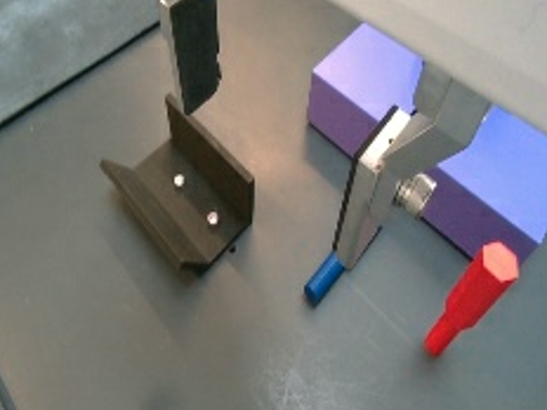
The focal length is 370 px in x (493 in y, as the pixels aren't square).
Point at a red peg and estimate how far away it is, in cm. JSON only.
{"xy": [493, 267], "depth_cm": 22.2}
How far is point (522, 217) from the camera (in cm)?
29.6
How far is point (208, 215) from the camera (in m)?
0.353
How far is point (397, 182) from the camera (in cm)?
10.5
